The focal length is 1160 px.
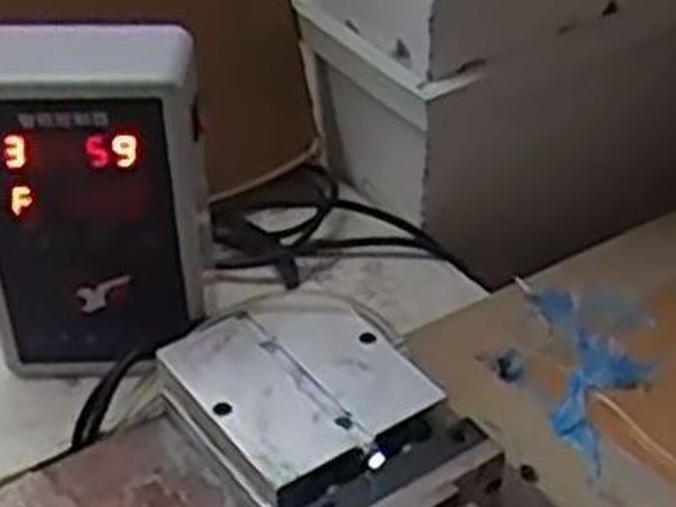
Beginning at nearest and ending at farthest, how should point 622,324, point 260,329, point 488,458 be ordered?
point 488,458
point 260,329
point 622,324

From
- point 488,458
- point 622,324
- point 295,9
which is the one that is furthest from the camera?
point 295,9

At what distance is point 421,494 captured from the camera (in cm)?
50.7

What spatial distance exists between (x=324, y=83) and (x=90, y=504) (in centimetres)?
31.9

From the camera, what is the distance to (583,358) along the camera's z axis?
2.070ft

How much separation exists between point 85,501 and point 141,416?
6.3 centimetres

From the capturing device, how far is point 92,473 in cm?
57.2

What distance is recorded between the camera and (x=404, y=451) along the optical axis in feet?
1.77

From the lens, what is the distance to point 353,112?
74.6cm

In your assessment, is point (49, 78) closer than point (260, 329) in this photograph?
Yes

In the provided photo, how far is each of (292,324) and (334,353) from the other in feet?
0.10

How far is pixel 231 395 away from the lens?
21.69 inches

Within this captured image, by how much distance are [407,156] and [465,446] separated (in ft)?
0.78

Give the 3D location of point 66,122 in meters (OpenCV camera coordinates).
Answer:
(-0.123, -0.060, 0.542)

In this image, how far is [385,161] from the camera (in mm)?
740

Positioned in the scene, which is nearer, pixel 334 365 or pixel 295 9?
pixel 334 365

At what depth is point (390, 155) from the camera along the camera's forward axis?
73.4cm

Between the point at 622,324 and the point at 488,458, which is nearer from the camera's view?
the point at 488,458

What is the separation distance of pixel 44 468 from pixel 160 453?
0.06 metres

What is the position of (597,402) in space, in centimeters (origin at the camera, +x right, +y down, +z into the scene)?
(13.7, 7.9, 60.8)

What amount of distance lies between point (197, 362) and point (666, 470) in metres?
0.24

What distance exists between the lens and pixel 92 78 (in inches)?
20.88

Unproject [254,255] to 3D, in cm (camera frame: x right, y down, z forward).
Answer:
(-5.0, 0.1, 71.0)
